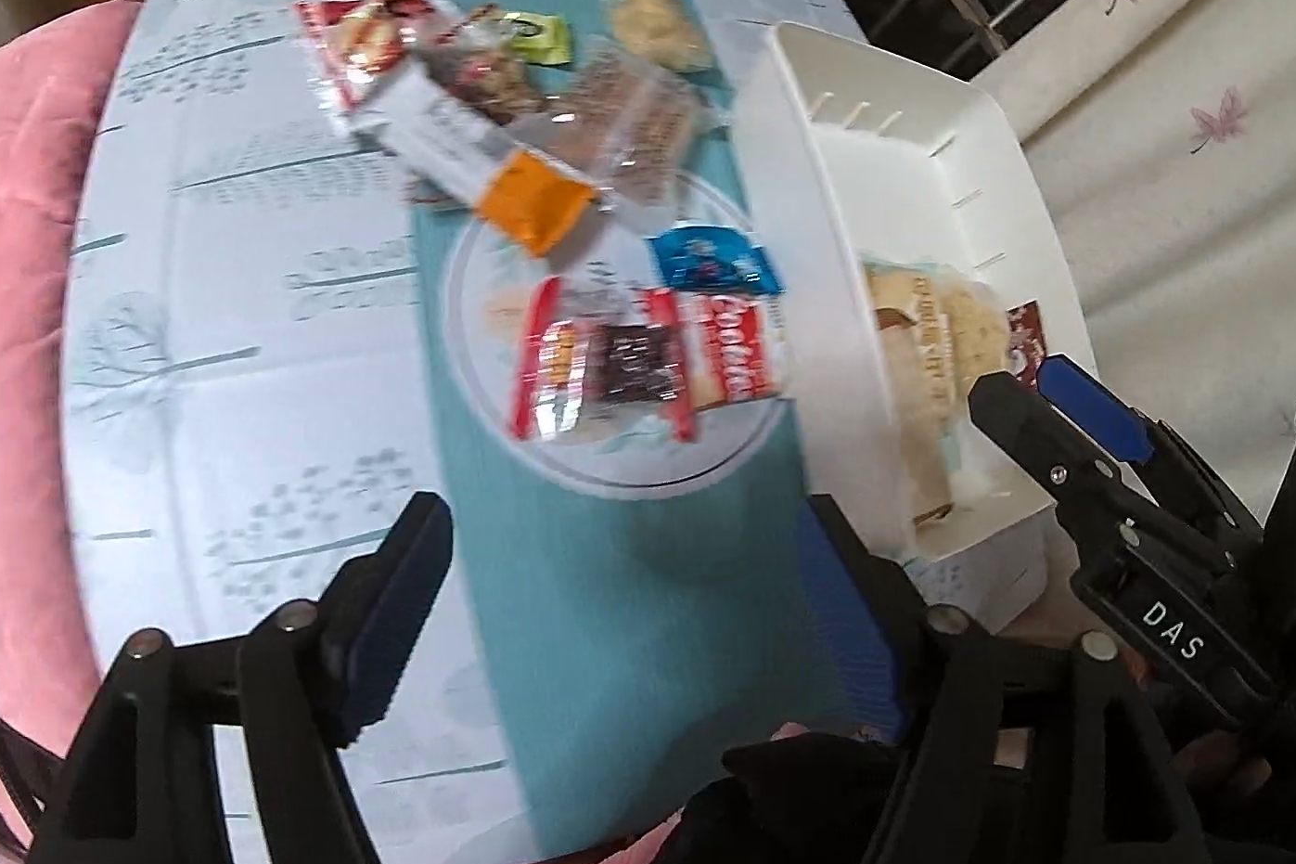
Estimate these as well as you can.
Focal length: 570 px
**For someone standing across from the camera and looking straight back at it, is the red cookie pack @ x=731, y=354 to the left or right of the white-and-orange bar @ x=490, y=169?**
left

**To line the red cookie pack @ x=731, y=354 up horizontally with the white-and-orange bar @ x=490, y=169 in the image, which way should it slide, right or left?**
left

